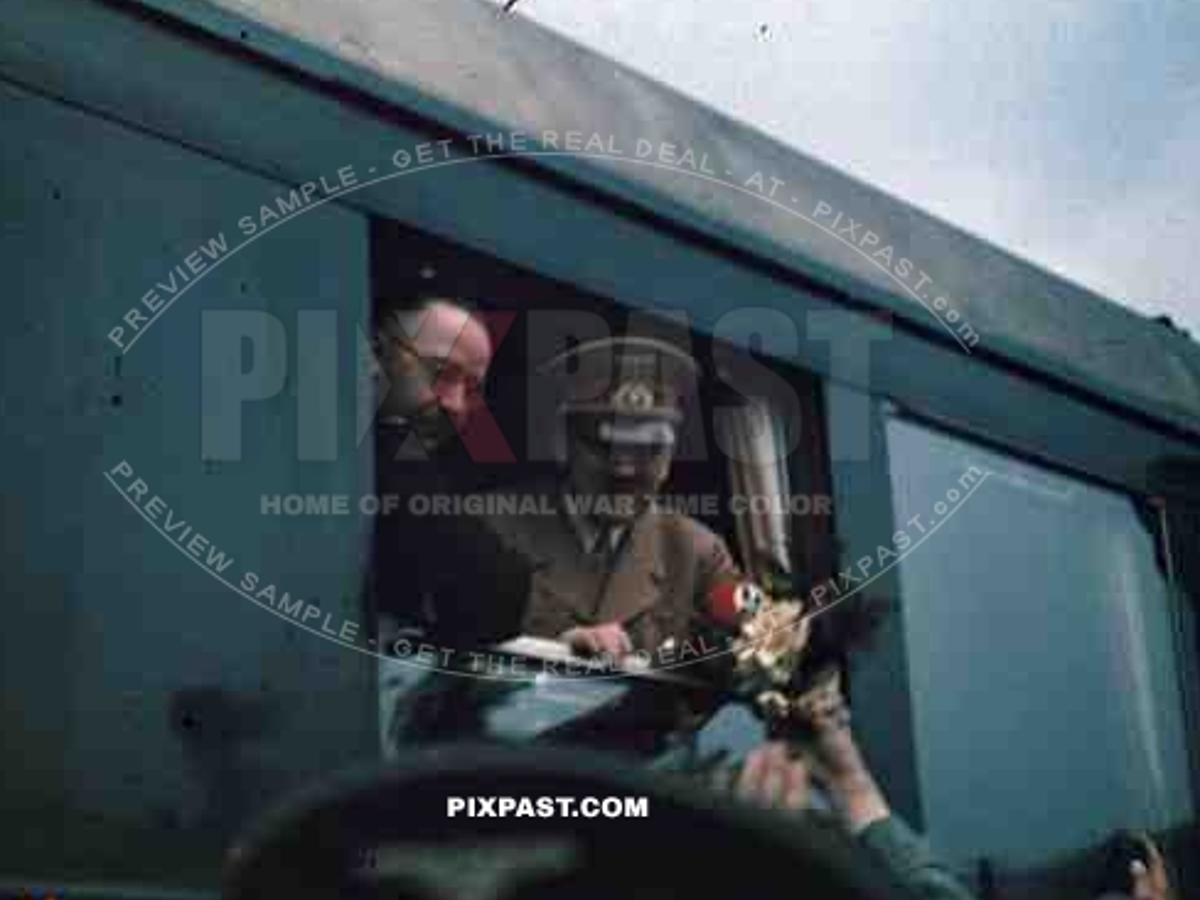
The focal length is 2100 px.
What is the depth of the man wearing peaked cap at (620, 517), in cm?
251.6
